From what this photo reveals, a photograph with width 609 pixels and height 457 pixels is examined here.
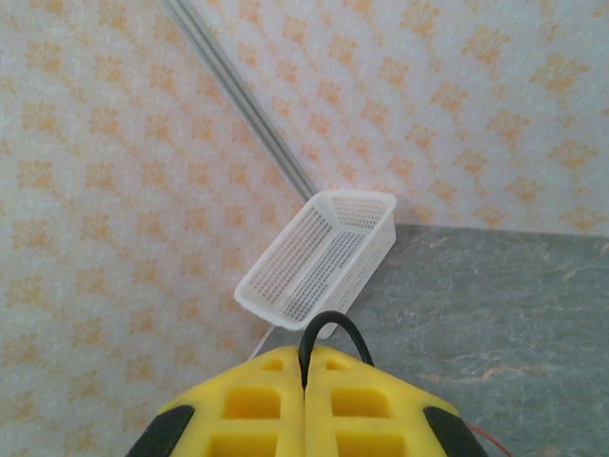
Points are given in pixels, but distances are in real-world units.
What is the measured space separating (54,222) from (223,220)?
314mm

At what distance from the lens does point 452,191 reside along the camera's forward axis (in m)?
0.697

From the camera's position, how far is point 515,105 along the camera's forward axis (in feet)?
1.684

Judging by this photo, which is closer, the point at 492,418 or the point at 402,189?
the point at 492,418

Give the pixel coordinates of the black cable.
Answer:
[328,319]

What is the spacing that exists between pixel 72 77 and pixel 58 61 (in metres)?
0.029

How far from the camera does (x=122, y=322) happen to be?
0.689 meters

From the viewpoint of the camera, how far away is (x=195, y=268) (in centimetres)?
78.3

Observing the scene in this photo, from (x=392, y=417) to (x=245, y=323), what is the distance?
847mm

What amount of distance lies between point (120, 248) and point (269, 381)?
27.37 inches

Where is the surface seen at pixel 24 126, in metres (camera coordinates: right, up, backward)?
(-0.444, 0.155, -0.576)

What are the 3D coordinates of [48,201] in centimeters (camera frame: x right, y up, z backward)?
(-42.5, 3.9, -60.2)

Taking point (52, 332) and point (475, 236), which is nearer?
point (52, 332)

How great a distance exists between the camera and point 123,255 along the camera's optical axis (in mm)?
684

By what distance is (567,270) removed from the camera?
1.869 ft

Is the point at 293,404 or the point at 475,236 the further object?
the point at 475,236

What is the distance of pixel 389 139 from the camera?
0.693 metres

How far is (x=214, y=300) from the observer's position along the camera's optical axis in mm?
817
